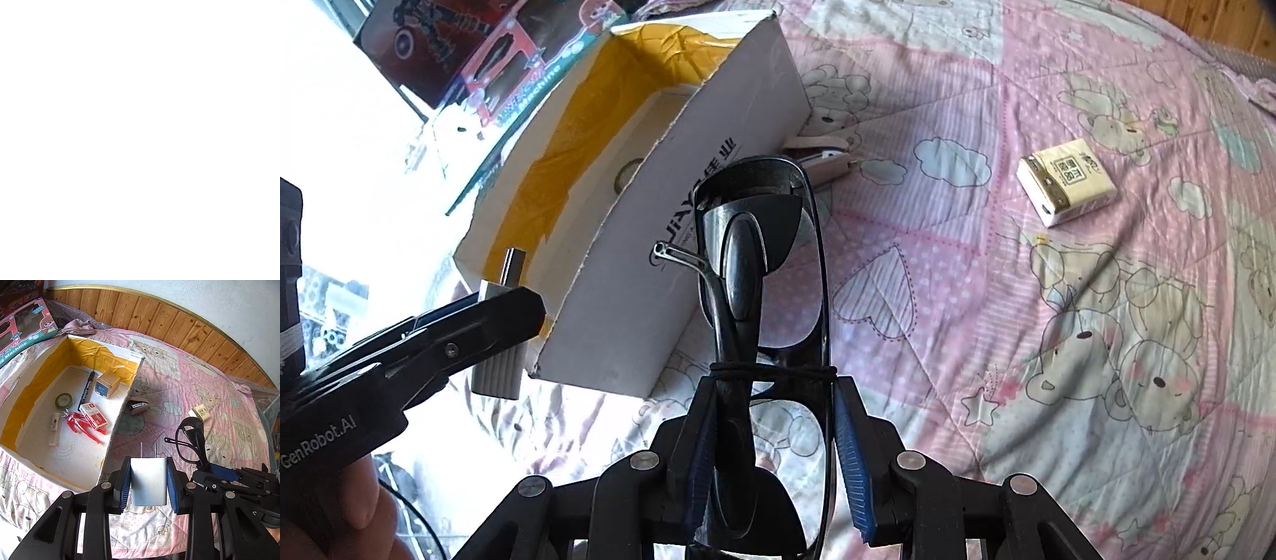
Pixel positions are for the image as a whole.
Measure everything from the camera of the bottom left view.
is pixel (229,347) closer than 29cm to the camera nope
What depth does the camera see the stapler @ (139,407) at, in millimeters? 347
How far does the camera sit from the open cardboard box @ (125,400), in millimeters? 210
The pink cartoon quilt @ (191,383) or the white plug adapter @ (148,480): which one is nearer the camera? white plug adapter
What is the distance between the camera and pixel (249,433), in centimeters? 50.2
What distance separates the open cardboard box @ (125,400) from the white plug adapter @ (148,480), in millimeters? 136
